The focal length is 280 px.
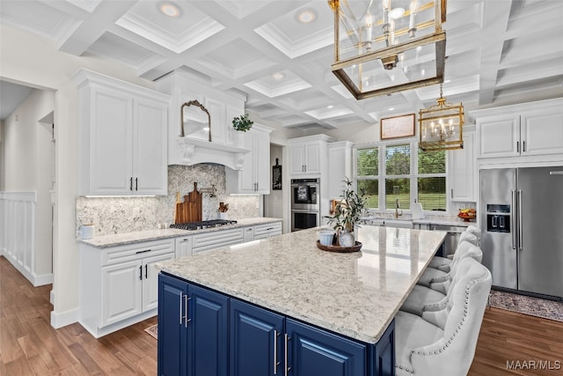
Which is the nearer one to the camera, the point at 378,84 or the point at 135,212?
the point at 378,84

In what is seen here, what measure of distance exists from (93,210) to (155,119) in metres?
1.26

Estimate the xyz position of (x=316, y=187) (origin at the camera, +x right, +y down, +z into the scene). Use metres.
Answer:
(0.73, -0.02, 5.87)

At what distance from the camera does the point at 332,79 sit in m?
3.79

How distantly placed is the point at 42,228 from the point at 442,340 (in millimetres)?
5253

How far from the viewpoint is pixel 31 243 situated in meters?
4.36

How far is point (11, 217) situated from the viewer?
527 centimetres

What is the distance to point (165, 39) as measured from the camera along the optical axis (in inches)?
113

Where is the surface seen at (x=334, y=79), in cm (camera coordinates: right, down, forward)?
(72, -147, 378)

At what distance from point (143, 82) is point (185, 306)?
3.17m

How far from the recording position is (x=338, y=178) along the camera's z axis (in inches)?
235

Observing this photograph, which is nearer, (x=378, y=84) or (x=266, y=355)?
(x=266, y=355)

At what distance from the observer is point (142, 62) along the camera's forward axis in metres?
3.42

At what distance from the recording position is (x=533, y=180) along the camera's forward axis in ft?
12.1

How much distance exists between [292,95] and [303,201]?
95.0 inches

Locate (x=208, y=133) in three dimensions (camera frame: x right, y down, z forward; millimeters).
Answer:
(-1042, -774, 3959)

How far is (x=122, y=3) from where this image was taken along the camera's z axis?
2191mm

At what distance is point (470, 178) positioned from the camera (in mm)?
4617

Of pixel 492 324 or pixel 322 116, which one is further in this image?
pixel 322 116

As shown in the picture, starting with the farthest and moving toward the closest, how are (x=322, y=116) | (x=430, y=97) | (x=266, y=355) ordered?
(x=322, y=116)
(x=430, y=97)
(x=266, y=355)

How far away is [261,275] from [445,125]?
278 cm

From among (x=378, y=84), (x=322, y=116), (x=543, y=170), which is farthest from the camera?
(x=322, y=116)

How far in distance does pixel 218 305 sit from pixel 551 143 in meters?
4.57
